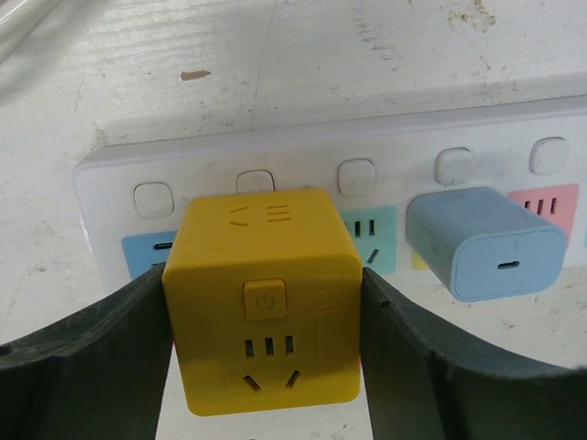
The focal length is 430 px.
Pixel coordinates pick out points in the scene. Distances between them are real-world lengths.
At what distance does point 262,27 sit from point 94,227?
0.360 feet

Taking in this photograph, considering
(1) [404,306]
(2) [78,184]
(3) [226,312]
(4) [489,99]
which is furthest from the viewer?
(4) [489,99]

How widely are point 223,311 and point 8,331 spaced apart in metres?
0.166

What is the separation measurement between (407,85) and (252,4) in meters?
0.077

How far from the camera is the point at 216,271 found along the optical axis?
123 mm

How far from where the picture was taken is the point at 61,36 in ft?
0.564

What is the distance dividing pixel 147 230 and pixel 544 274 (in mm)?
153

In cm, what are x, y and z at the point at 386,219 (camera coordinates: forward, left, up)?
(18.7, -4.0, 0.0)

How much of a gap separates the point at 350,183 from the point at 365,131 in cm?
2.2

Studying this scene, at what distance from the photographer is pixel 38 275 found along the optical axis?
8.32 inches

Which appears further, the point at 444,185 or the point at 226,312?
the point at 444,185

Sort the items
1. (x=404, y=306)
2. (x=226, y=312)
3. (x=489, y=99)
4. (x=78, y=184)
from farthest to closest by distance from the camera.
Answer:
(x=489, y=99) → (x=78, y=184) → (x=226, y=312) → (x=404, y=306)

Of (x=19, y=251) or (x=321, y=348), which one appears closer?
(x=321, y=348)

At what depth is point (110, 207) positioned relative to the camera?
0.566 ft

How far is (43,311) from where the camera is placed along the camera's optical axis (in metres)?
0.219

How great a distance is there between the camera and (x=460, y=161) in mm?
180

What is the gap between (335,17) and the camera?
0.595 ft

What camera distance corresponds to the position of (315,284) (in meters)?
0.126

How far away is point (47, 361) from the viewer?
0.067 meters

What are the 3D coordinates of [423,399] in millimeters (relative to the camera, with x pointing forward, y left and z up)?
(74, -23, -31)

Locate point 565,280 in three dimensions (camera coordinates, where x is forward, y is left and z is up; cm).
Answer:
(25.0, -15.9, -3.5)

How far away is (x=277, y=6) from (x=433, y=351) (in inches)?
6.07

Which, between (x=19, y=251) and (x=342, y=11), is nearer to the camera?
(x=342, y=11)
